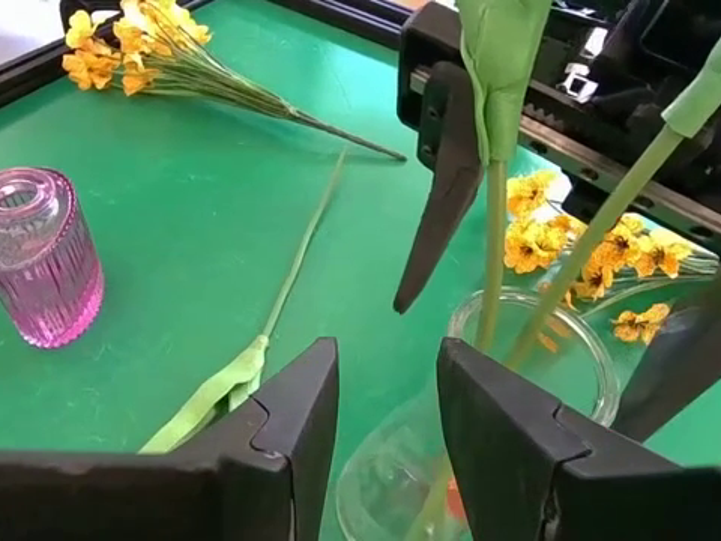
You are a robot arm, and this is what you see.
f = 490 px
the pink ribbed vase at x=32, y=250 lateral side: left
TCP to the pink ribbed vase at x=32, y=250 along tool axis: 11 centimetres
